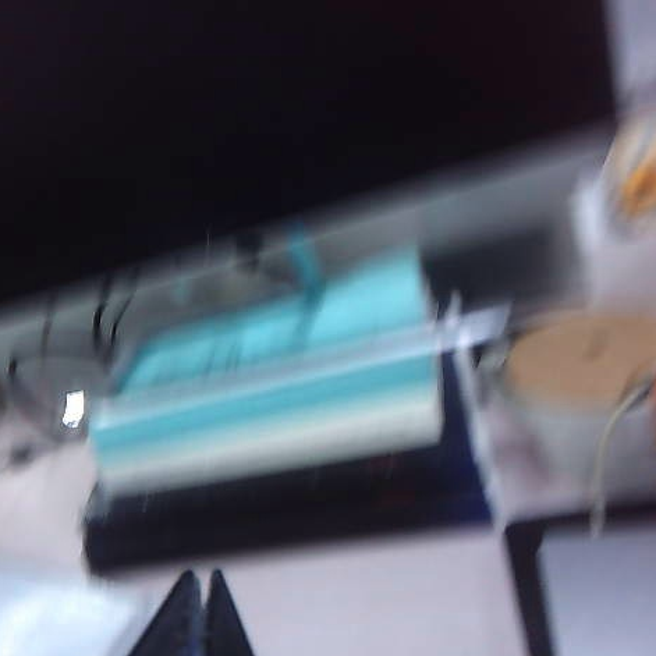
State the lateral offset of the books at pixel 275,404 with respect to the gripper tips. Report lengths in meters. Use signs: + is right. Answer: 0.009
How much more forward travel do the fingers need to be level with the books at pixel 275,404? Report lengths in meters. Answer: 0.280
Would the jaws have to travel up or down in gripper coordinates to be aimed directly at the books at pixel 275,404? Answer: down
